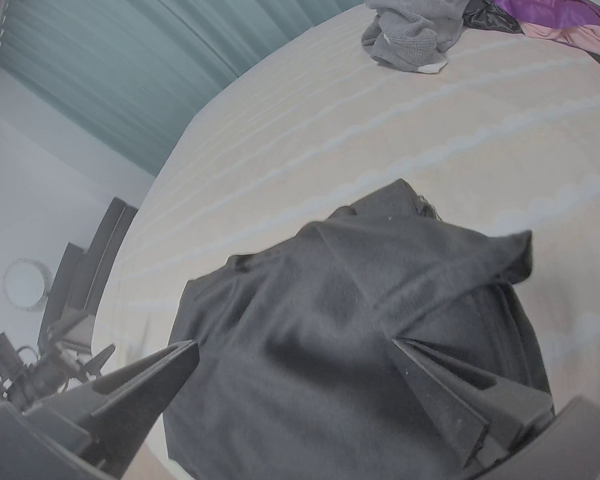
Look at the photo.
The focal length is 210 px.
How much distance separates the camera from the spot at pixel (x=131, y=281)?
About 428mm
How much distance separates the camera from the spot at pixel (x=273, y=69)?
About 569mm
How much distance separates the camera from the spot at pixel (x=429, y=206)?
About 127mm
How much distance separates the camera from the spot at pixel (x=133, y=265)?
About 477mm
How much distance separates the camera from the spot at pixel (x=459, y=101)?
About 148mm
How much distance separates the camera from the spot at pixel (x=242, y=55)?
About 1041mm
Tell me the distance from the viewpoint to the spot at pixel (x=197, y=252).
About 280mm
